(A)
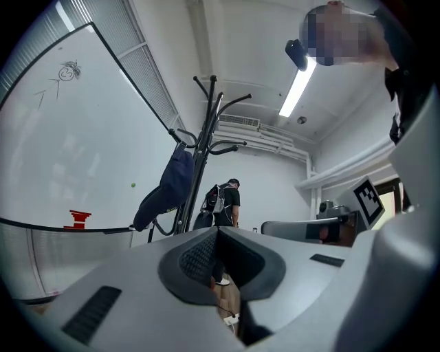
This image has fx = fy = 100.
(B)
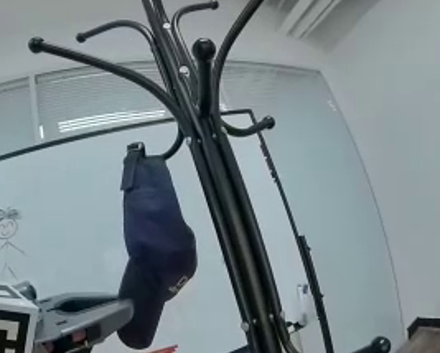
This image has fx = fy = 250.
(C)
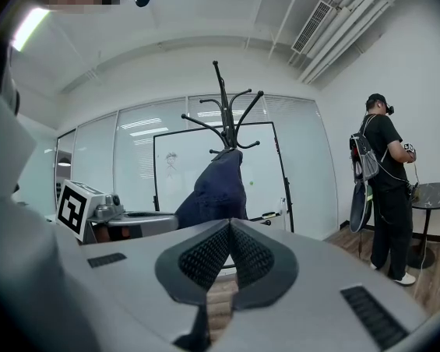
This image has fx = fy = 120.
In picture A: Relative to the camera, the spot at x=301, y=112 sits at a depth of 171 cm.
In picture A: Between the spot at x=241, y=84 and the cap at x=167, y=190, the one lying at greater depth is the spot at x=241, y=84.
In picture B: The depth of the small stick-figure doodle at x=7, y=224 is 61 cm.
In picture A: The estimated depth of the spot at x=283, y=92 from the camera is 151 cm.
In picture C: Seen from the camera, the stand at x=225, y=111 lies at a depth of 48 cm.
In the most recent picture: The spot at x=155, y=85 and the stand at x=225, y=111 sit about 170 cm from each other.
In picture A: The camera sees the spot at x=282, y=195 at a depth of 223 cm.
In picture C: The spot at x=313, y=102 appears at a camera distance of 147 cm.
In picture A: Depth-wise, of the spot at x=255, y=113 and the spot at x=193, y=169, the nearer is the spot at x=193, y=169.
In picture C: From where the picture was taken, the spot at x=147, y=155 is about 135 cm away.
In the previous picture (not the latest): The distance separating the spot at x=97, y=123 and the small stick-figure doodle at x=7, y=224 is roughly 75 cm.
